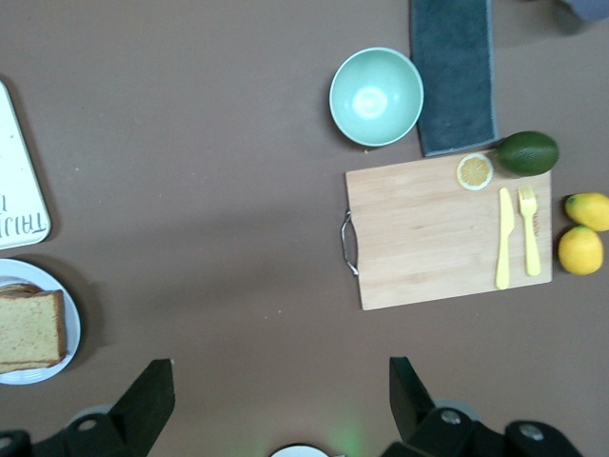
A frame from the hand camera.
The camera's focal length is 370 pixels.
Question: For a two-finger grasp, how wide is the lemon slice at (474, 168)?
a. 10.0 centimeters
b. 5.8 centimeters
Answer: b

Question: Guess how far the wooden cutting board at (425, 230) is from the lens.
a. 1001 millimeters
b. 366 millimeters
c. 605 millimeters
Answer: c

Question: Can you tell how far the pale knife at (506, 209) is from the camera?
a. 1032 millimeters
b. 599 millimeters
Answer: b

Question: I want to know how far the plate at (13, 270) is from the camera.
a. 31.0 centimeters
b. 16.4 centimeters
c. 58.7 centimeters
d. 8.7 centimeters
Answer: c

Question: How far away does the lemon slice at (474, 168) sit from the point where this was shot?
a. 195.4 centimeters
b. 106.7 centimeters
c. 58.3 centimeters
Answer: c

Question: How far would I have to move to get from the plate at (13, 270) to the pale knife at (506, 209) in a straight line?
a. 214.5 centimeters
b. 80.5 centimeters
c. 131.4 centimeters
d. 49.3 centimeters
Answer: b

